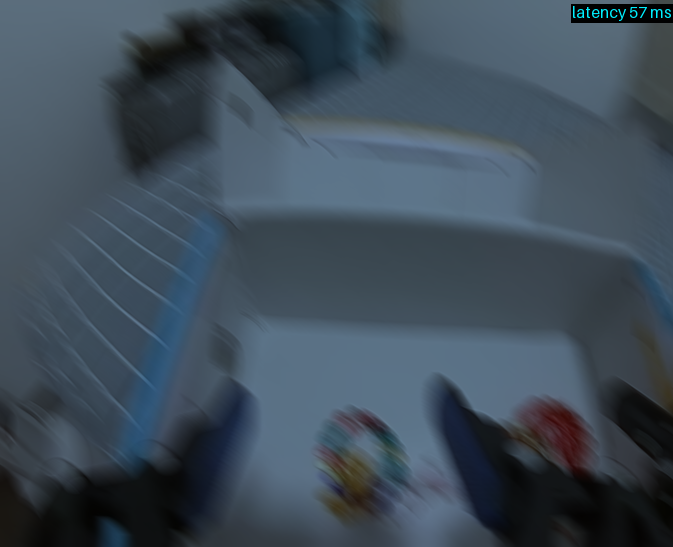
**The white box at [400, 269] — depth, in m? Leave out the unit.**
0.242

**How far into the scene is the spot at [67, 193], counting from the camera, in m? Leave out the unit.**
0.658

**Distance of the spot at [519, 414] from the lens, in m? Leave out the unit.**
0.235

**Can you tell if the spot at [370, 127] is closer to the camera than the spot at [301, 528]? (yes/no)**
no

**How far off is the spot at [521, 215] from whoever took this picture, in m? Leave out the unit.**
0.422

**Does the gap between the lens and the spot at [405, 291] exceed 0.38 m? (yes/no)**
no

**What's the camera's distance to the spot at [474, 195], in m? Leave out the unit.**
0.423

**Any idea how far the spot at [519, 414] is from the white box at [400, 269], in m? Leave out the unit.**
0.157

